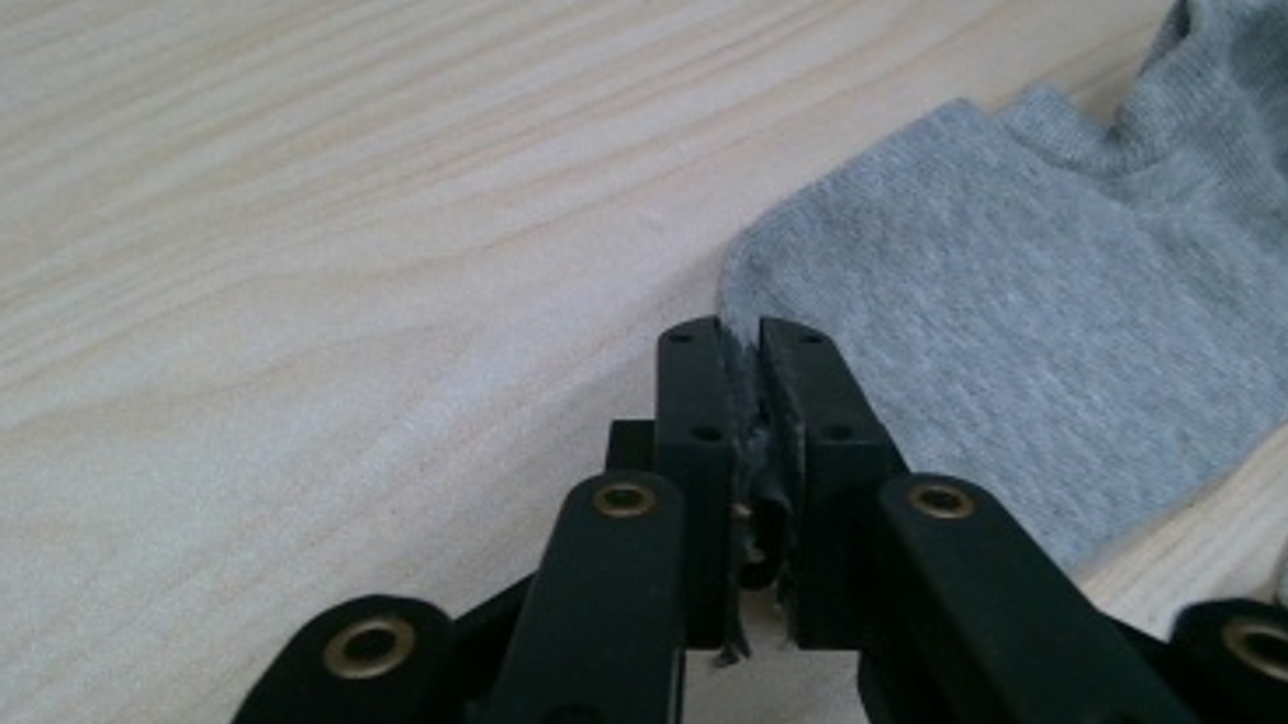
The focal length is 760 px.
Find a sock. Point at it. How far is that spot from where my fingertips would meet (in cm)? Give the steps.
Where the fingertips would meet: at (743, 360), depth ≈ 11.2 cm
Sock: at (1093, 292), depth ≈ 12.8 cm
Ahead = object depth - fingertip depth = 12.8 - 11.2 = 1.6 cm
Right of the fingertips ≈ 6.1 cm
Down from the fingertips ≈ -1.1 cm
Total distance = sqrt(ahead^2 + right^2 + down^2) = sqrt(1.6^2 + 6.1^2 + (-1.1)^2) = 6.4 cm
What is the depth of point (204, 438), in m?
0.115
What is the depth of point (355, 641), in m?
0.060
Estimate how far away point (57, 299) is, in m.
0.123
